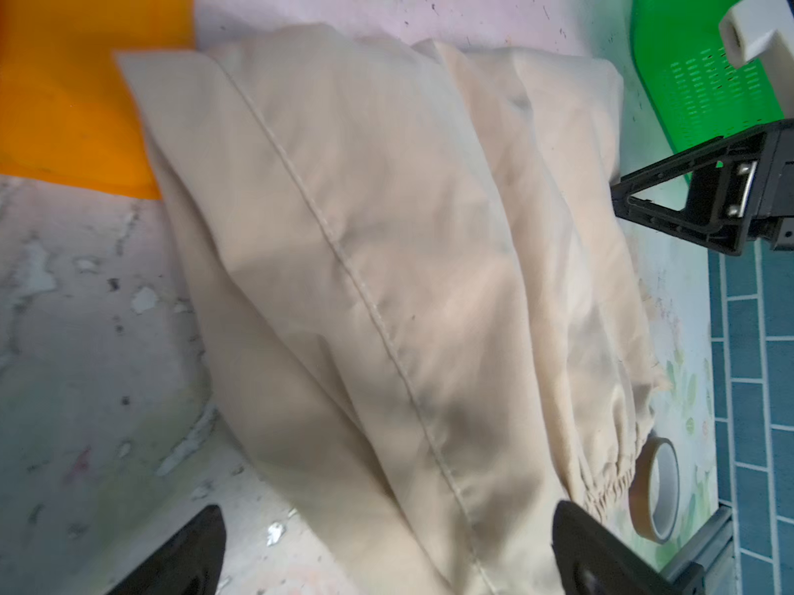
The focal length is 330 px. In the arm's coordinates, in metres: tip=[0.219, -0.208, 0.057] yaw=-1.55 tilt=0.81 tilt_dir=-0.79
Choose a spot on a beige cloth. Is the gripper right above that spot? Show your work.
Beige cloth: pixel (385, 180)
Spot straight below the gripper: (307, 462)
Gap right in the picture ≈ 0.005 m
Gap up in the picture ≈ 0.093 m
Picture right, in the arm's axes = (cos(yaw), sin(yaw)) = (cos(-1.55), sin(-1.55)) = (0.021, -1.000)
Picture up, in the arm's axes = (-sin(yaw), cos(yaw)) = (1.000, 0.021)
Move = gap right * picture right + gap up * picture up = 0.005 * (0.021, -1.000) + 0.093 * (1.000, 0.021) = (0.093, -0.003) m
Goal = tip + move = (0.219, -0.208) + (0.093, -0.003) = (0.312, -0.211) m
Length of the move = sqrt(0.093^2 + (-0.003)^2) = 0.093 m
Lined up (within 0.02 m)? 0.093 >= 0.02, so no
